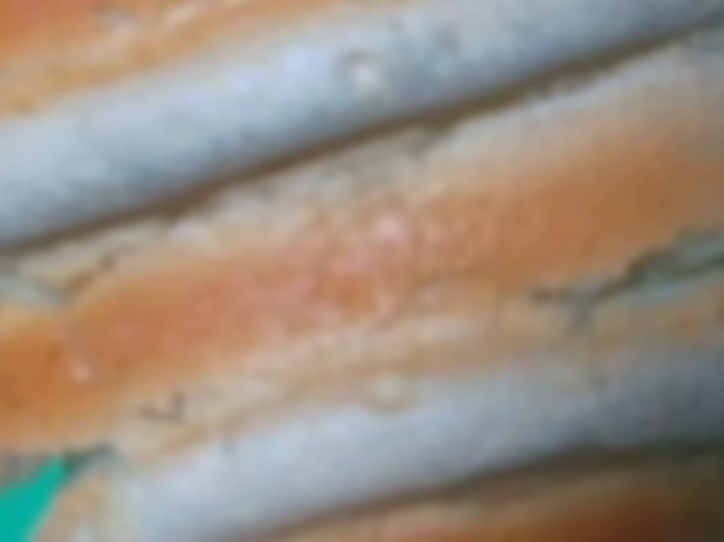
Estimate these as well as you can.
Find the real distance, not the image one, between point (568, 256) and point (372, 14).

0.015 meters.

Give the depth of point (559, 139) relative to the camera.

0.080 meters.

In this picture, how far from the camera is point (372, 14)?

0.077 meters.

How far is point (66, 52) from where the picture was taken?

0.080 meters.

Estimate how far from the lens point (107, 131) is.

0.078 meters.

